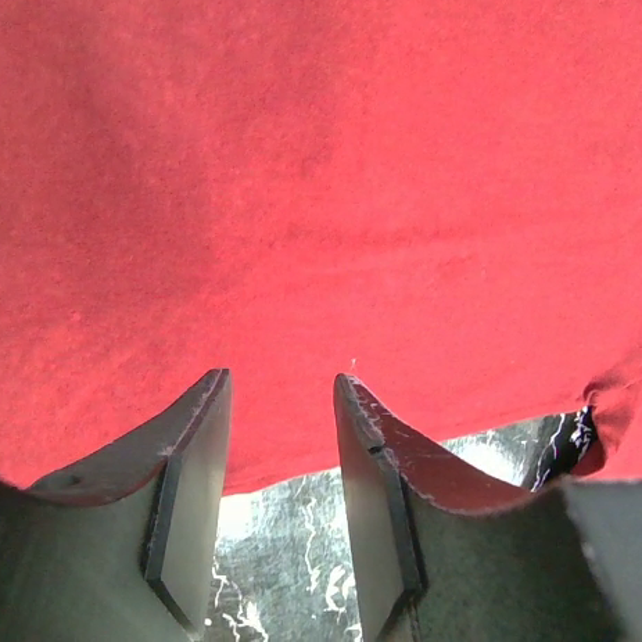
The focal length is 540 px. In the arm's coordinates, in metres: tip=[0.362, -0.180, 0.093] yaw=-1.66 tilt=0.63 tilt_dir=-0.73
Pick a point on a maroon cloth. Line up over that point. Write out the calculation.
Maroon cloth: at (445, 190)
Spot straight below the gripper: (205, 293)
Error right in the image ≈ 0.110 m
Error up in the image ≈ 0.037 m
Image right, in the arm's axes = (cos(yaw), sin(yaw)) = (cos(-1.66), sin(-1.66)) = (-0.089, -0.996)
Image up, in the arm's axes = (-sin(yaw), cos(yaw)) = (0.996, -0.089)
Move = error right × image right + error up × image up = 0.110 × (-0.089, -0.996) + 0.037 × (0.996, -0.089) = (0.027, -0.113) m
Goal = tip + move = (0.362, -0.180) + (0.027, -0.113) = (0.389, -0.293) m
Length of the move = √(0.027² + (-0.113)²) = 0.116 m
Lined up before moving (within 0.02 m)? 0.116 ≥ 0.02, so no
